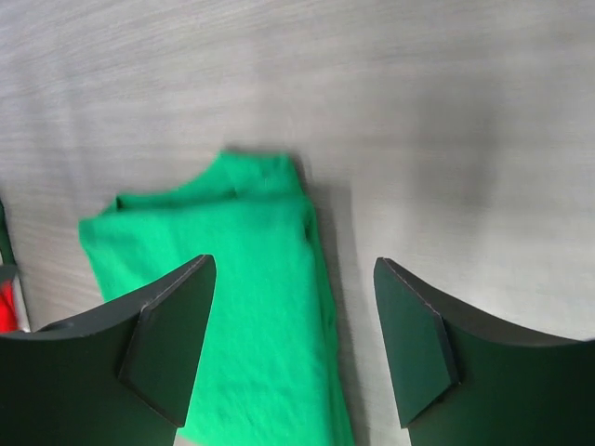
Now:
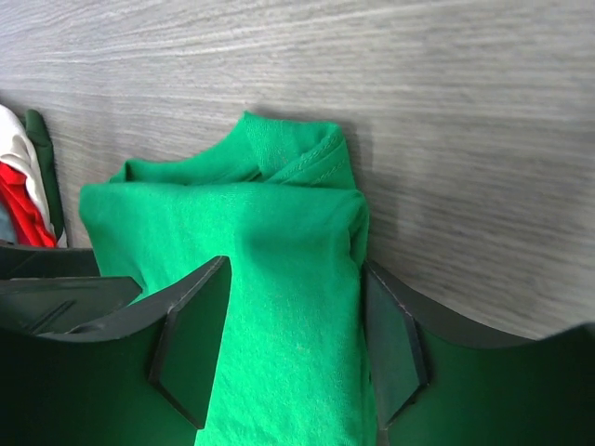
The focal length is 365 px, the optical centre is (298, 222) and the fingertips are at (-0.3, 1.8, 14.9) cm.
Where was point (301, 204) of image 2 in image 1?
[268, 210]
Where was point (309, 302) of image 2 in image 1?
[281, 277]
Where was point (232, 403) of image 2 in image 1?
[230, 370]
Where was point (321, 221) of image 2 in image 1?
[283, 220]
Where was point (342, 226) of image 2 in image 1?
[298, 221]
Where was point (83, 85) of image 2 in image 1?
[64, 140]
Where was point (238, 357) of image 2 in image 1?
[231, 332]
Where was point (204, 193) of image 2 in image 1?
[194, 212]
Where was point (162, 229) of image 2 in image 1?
[157, 244]
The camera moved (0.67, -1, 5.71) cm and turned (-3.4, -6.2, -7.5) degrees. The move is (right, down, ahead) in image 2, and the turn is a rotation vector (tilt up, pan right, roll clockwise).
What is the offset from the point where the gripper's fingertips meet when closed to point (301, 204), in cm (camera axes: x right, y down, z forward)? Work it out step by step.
Same point in image 1: (268, 210)
Lens distortion: small, but the shift is too small to rely on once the turn is undone
Depth by eye ≈ 14.1 cm
Right of the camera = (x − centre x) × depth ÷ focal length = (301 − 298) × 14.1 ÷ 365 = 0.1 cm
Down from the camera = (y − centre y) × depth ÷ focal length = (204 − 222) × 14.1 ÷ 365 = -0.7 cm
From the fingertips = (right, down, depth) − fingertips = (0.1, -0.7, 14.1) − (-0.3, 1.8, 14.9) = (0.4, -2.5, -0.8) cm
Between the fingers? no
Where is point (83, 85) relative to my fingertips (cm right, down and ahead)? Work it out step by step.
Same point in image 1: (64, 140)
Lens distortion: small
Corrected for the turn = (64, 140) rotated by (3.4, 6.2, 7.5) degrees = (126, 96)
Disparity in x = 126 − 83 = 43 px
Pixels from centre = 126 − 298 = -172 px
Depth = (focal length × move right − pixels from centre × move ahead) ÷ disparity = (365 × 0.67 − (-172) × 5.71) ÷ 43 = (244.55 − (-982.12)) ÷ 43 = 1226.67 ÷ 43 = 28.5 cm
Right of the camera ≈ -17.0 cm
Down from the camera ≈ -10.8 cm
From the fingertips = (right, down, depth) − fingertips = (-17.0, -10.8, 28.5) − (-0.3, 1.8, 14.9) = (-16.7, -12.6, 13.6) cm
Between the fingers? no
